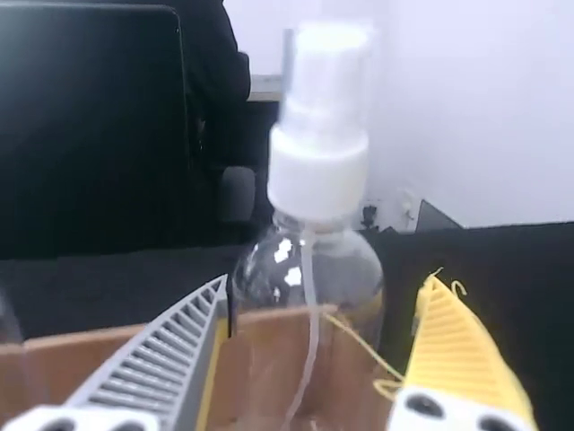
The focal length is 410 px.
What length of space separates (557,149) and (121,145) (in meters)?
0.69

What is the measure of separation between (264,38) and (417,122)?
586 mm

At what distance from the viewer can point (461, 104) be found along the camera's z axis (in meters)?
0.90

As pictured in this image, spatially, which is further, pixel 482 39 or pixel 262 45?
pixel 262 45

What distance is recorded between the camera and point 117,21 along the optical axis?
0.39 metres

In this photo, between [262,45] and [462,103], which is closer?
[462,103]

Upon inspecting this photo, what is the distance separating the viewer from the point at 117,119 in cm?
43.1

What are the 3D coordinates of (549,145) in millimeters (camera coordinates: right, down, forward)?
(474, -113, 711)

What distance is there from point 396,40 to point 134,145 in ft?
2.90

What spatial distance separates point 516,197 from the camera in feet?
2.63

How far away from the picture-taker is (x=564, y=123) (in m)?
0.68

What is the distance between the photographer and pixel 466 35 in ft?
2.79

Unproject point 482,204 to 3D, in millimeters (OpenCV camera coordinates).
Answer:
(449, -12, 892)

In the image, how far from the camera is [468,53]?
85.7cm

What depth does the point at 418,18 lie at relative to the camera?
991 mm

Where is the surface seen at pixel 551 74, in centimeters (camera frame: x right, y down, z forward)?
(46.0, -22.6, 68.4)

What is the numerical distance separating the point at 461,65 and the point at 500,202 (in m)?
0.30

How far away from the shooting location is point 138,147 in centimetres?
45.3

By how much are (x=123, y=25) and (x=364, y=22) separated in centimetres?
98.3

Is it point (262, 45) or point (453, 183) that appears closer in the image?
point (453, 183)

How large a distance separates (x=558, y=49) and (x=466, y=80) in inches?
8.64
